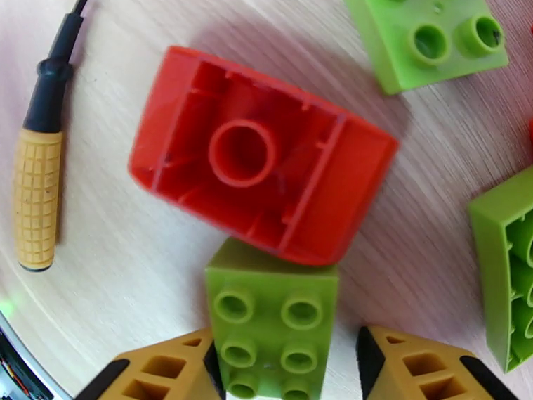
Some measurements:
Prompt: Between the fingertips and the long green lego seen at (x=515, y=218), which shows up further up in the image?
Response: the long green lego seen at (x=515, y=218)

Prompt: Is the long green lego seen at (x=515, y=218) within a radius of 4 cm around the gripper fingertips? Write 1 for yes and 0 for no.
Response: 0

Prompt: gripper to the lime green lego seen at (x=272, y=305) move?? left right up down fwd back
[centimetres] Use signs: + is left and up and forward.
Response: (0.6, 3.0, -1.0)

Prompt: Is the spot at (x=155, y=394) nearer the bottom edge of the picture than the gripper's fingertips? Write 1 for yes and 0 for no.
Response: 1

